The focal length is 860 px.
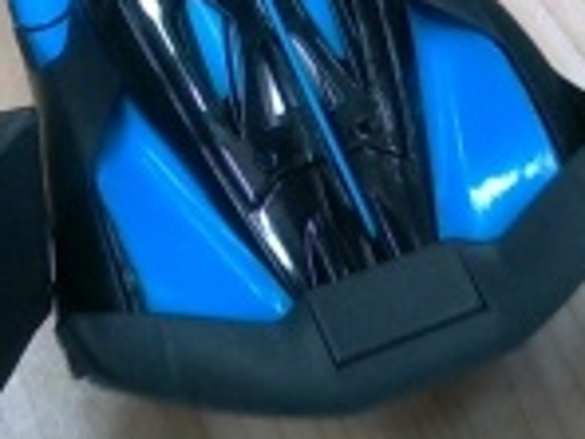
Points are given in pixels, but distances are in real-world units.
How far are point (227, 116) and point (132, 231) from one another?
0.020m

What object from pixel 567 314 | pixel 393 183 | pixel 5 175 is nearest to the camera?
pixel 5 175

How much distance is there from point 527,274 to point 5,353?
0.054m

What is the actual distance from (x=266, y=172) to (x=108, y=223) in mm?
22

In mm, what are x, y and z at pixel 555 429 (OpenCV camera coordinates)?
(35, 28, 118)

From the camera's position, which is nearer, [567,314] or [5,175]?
[5,175]

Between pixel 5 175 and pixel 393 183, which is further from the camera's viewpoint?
pixel 393 183

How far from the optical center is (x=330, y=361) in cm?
9.0

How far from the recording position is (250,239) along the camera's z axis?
10.1 cm

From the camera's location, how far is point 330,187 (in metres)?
0.102

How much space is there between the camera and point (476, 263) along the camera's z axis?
9.5 cm

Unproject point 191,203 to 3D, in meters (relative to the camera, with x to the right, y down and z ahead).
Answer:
(-0.012, -0.002, 0.103)

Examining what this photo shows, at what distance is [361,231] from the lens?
3.93 inches

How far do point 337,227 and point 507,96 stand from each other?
0.027 m

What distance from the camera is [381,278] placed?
95 mm

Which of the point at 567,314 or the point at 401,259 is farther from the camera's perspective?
the point at 567,314

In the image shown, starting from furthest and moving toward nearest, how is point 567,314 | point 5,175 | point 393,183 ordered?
point 567,314 → point 393,183 → point 5,175

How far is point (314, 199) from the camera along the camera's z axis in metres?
0.101

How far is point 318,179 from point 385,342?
2.2cm

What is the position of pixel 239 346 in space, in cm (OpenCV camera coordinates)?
(-0.5, 1.3, 9.2)

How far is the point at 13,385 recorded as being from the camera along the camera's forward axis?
0.121m

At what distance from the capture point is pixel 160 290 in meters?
0.099
